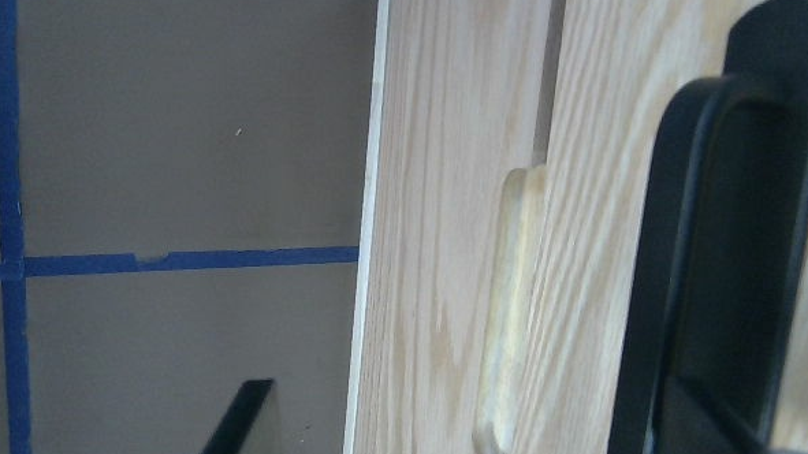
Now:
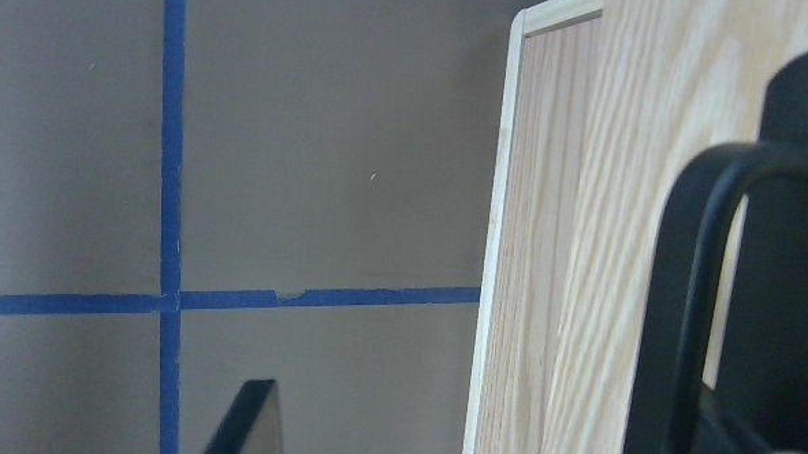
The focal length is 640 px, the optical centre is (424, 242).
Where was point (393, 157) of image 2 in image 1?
[259, 112]
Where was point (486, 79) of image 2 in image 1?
[355, 32]
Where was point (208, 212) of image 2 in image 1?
[52, 170]
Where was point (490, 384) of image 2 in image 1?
[369, 343]
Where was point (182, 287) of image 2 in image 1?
[26, 253]
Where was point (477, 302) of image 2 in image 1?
[354, 261]
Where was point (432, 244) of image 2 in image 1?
[305, 202]
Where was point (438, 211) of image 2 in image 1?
[310, 168]
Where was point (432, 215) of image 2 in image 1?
[304, 172]
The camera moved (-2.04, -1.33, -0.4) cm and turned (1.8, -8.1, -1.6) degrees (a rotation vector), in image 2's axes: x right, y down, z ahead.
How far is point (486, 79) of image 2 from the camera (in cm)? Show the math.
Match in image 1: (355, 32)
Lens distortion: small
With the camera's turn undone = (355, 32) rotated by (-1.8, 8.1, 1.6) degrees = (451, 54)
Disparity in x = 451 − 486 = -35 px
Pixels from centre = 451 − 424 = 27 px
Depth = (focal length × move right − pixels from centre × move ahead) / disparity = (640 × (-2.04) − 27 × (-0.4)) / (-35) = (-1305.6 − (-10.8)) / (-35) = -1294.8 / (-35) = 37.0 cm
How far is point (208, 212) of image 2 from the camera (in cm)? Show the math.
Match in image 1: (52, 170)
Lens distortion: small
With the camera's turn undone = (52, 170) rotated by (-1.8, 8.1, 1.6) degrees = (167, 186)
Disparity in x = 167 − 208 = -41 px
Pixels from centre = 167 − 424 = -257 px
Depth = (focal length × move right − pixels from centre × move ahead) / disparity = (640 × (-2.04) − (-257) × (-0.4)) / (-41) = (-1305.6 − 102.8) / (-41) = -1408.4 / (-41) = 34.4 cm
